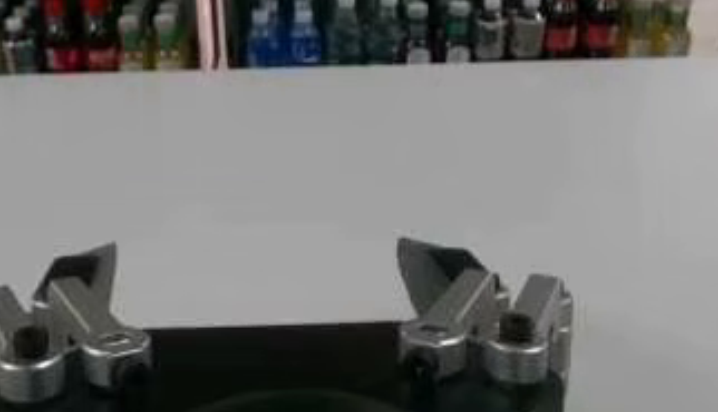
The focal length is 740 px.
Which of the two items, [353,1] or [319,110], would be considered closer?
[319,110]

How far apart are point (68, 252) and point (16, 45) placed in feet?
3.74

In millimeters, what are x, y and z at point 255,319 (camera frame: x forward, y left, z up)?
(346, 49, -52)

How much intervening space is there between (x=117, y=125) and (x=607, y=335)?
1.105 ft

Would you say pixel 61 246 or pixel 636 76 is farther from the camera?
pixel 636 76

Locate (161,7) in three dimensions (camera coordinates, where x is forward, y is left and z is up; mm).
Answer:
(1419, 394, 396)

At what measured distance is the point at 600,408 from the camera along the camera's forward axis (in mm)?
313

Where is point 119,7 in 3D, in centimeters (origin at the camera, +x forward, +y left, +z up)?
(142.9, 48.6, 40.1)

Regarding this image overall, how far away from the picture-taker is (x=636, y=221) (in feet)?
1.39

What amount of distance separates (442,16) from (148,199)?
1.12 metres

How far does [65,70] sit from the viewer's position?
1.38m

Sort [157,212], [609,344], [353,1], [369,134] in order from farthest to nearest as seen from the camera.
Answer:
[353,1], [369,134], [157,212], [609,344]

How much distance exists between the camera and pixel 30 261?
370 millimetres

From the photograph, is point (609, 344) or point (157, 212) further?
point (157, 212)

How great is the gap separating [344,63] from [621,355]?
3.885 ft

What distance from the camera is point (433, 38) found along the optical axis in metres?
1.48

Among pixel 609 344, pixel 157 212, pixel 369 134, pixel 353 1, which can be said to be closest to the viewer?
pixel 609 344

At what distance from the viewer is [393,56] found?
57.25 inches

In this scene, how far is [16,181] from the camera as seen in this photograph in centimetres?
43.5

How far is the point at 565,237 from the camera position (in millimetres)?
410

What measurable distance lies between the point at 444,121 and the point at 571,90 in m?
0.11

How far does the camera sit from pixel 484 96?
545mm

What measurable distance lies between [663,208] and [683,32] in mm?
1191
